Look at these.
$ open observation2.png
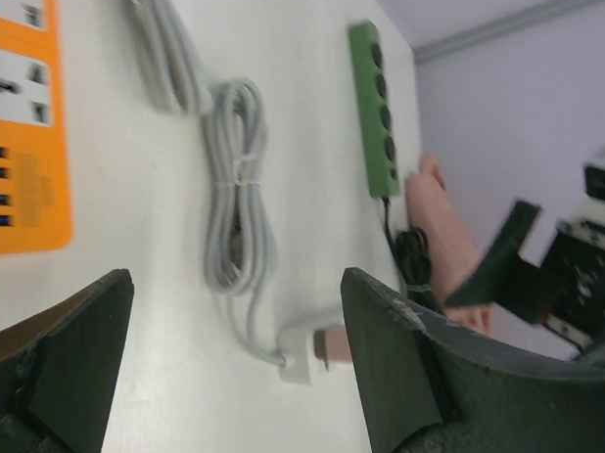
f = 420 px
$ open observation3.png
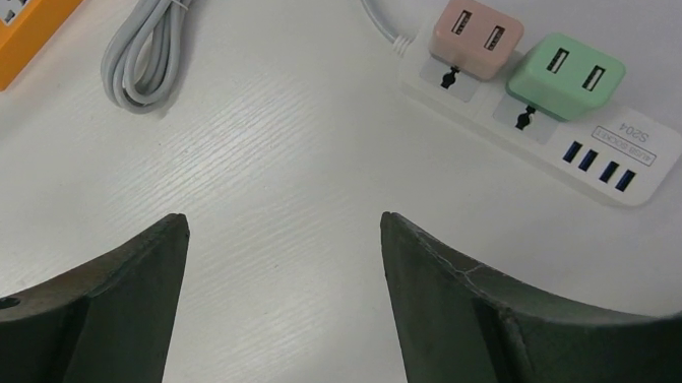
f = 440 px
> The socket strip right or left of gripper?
right
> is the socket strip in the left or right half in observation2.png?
left
